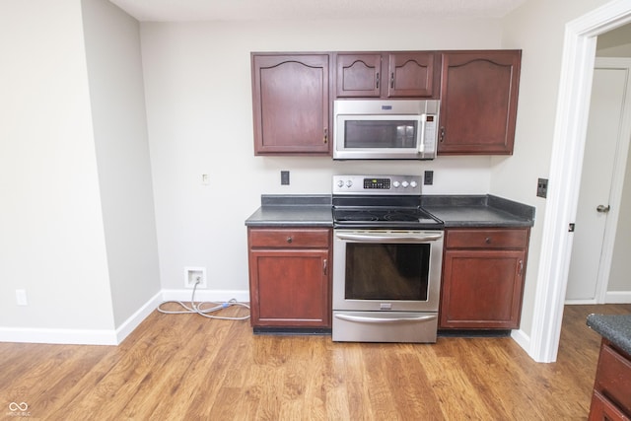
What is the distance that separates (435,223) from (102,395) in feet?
7.30

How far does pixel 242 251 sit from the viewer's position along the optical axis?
2.88m

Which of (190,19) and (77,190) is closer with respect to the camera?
(77,190)

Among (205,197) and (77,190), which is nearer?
(77,190)

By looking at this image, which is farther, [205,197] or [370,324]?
[205,197]

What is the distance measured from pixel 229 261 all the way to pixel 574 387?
2.53 m

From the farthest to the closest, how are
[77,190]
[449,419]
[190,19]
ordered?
[190,19]
[77,190]
[449,419]

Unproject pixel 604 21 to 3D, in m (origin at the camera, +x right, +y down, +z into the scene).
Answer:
(1.43, -0.94, 1.62)

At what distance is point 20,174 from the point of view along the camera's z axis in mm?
2111

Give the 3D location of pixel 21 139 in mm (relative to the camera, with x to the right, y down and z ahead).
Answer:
(-1856, -448, 2070)

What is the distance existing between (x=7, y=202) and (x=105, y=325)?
3.39 feet

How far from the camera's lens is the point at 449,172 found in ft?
8.96

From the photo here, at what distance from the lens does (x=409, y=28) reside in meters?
2.53

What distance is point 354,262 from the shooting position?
2234 millimetres

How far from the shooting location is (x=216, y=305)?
9.53 ft

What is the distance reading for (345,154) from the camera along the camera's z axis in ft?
7.72

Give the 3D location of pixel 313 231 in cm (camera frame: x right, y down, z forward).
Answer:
(-2, 14, 224)

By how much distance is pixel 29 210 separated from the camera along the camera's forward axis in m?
2.16

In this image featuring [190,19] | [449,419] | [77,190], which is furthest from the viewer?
[190,19]

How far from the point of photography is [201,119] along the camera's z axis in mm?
2701

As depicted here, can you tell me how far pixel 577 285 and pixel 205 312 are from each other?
3.24 metres

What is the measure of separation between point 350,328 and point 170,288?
1.70 meters

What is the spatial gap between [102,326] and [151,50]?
212cm
